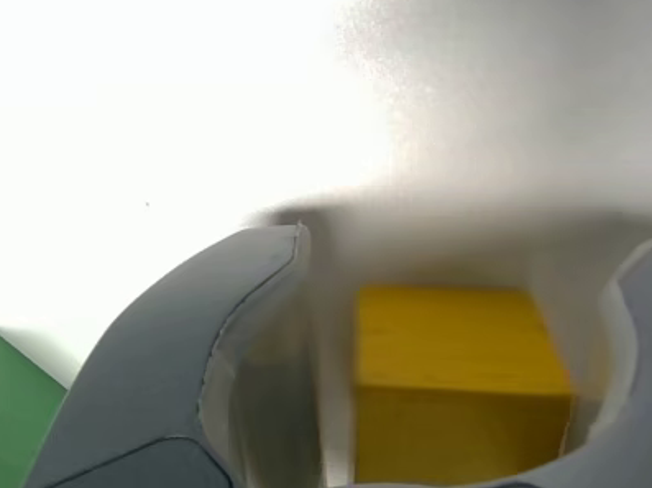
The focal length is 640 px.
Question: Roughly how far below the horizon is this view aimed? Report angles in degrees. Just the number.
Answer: 66

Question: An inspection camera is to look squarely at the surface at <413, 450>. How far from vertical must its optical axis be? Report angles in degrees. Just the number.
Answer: 4

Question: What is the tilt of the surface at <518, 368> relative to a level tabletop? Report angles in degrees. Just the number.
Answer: 90

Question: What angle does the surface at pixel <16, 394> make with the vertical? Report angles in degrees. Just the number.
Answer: 1

